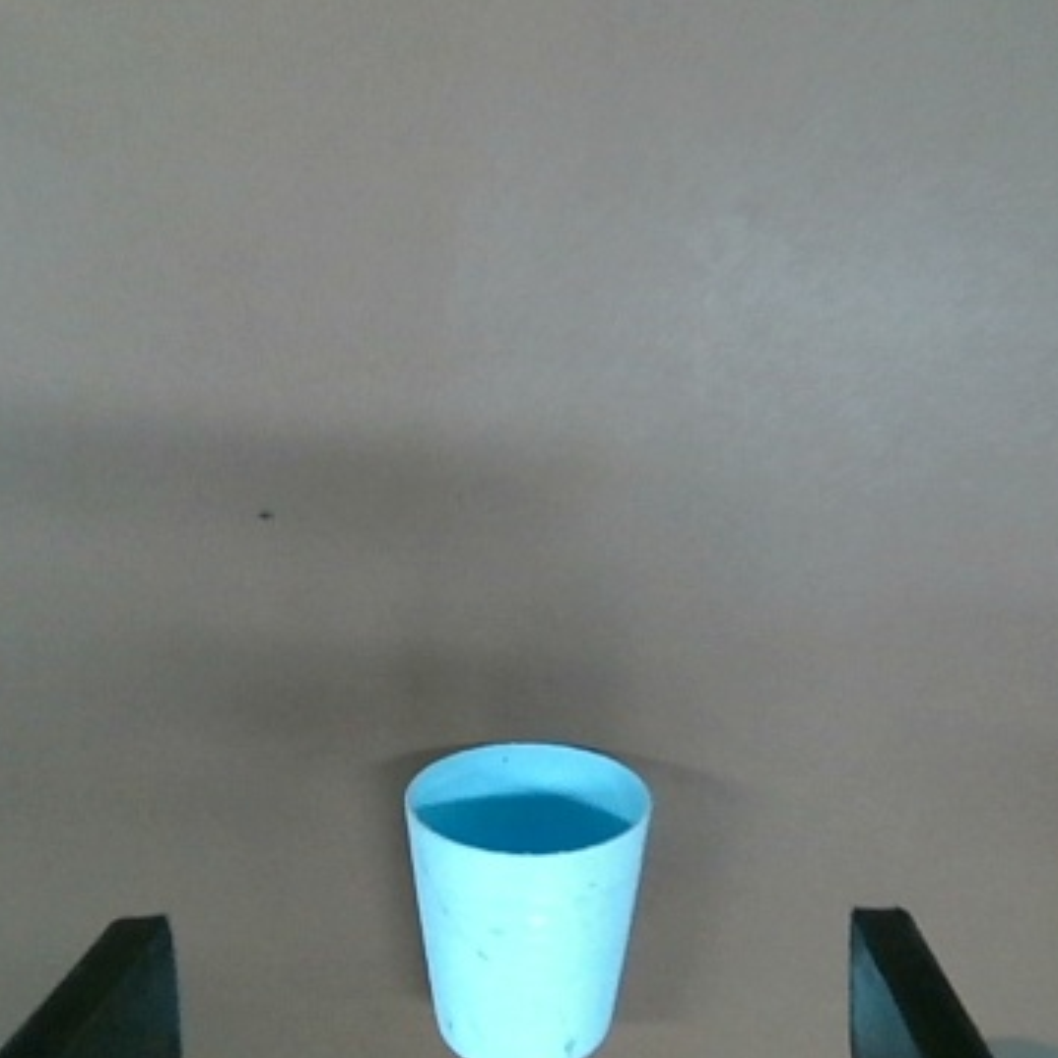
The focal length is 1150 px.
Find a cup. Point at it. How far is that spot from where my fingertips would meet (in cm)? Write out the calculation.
Where the fingertips would meet: at (514, 935), depth ≈ 16.4 cm
Cup: at (524, 917), depth ≈ 32.1 cm
Forward = object depth - fingertip depth = 32.1 - 16.4 = 15.7 cm
Right of the fingertips ≈ -0.8 cm
Down from the fingertips ≈ 5.2 cm
Total distance = √(forward² + right² + down²) = √(15.7² + (-0.8)² + 5.2²) = 16.6 cm
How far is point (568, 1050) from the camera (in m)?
0.34
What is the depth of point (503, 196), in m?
0.36
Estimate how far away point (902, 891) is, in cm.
38.5
